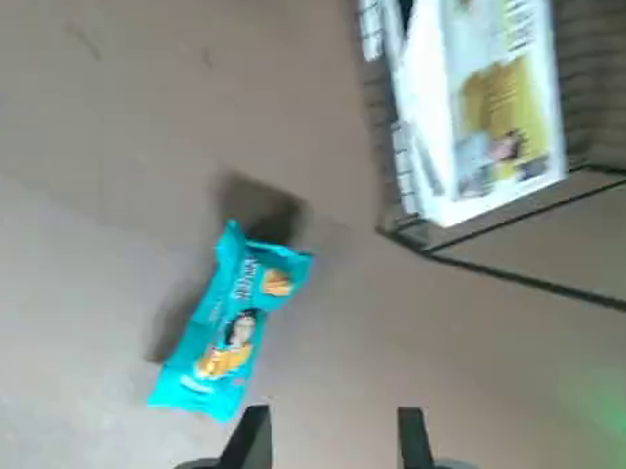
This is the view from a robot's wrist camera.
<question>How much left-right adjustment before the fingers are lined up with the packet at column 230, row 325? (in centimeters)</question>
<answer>6.6 centimeters left</answer>
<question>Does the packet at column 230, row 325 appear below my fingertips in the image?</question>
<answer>no</answer>
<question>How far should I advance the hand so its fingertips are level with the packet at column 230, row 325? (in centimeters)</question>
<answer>13.3 centimeters</answer>
